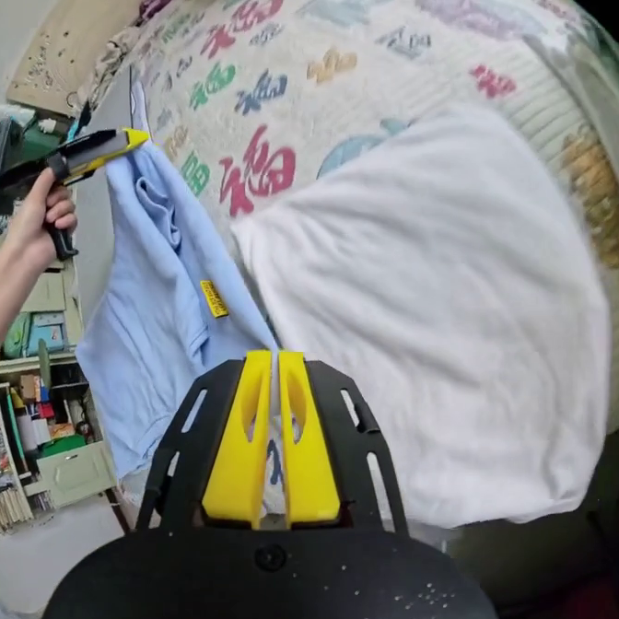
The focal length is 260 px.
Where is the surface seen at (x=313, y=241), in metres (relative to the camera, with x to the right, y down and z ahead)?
(0.005, -0.074, 0.281)

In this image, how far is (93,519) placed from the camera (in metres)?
1.55

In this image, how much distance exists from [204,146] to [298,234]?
316mm

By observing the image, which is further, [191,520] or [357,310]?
[357,310]

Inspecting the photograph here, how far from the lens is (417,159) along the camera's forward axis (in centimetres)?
23.6

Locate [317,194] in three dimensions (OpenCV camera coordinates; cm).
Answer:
(1.1, -13.1, 28.6)

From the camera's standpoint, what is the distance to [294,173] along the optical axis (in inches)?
13.08

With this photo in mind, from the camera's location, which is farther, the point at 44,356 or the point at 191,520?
the point at 44,356

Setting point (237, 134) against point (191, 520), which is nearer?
point (191, 520)

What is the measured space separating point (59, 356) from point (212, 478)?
2.96 metres

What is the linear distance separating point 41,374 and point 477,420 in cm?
274.0

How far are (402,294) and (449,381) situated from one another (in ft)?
0.30

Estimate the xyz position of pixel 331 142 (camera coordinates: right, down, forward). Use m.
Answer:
(0.033, -0.219, 0.308)

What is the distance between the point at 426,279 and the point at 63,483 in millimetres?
3009

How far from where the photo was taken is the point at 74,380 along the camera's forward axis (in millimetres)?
1764

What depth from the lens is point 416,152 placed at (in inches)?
9.35

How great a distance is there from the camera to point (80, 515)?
4.788ft

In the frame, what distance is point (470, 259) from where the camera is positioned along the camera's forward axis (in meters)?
0.22

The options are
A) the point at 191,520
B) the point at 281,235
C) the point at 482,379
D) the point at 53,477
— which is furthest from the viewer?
the point at 53,477

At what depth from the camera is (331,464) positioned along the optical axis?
64mm

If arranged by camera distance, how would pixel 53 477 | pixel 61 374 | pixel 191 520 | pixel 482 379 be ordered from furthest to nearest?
pixel 61 374
pixel 53 477
pixel 482 379
pixel 191 520

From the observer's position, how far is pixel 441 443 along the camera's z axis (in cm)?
21.2

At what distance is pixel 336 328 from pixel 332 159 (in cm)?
21.3
